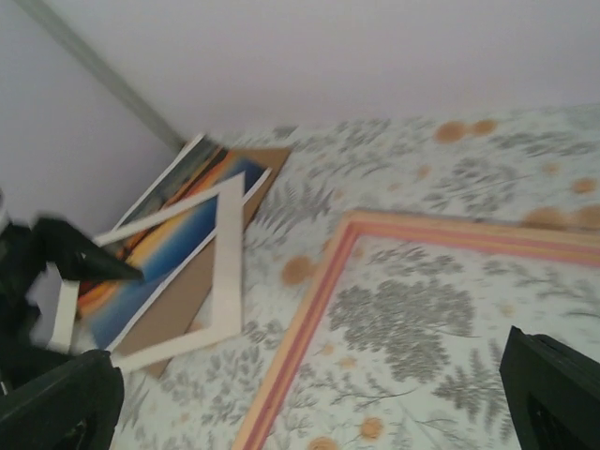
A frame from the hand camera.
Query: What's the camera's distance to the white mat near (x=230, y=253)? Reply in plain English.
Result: About 23.6 inches from the camera.
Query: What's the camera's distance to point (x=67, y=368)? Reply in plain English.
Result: About 3.1 inches from the camera.
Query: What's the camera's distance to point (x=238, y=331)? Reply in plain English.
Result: About 20.0 inches from the camera.
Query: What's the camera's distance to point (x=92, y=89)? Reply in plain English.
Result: About 31.6 inches from the camera.
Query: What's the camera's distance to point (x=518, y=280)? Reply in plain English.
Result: About 14.4 inches from the camera.
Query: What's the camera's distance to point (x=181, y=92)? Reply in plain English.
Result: About 30.8 inches from the camera.
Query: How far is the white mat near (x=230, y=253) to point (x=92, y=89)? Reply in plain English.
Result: About 19.2 inches, straight-line.
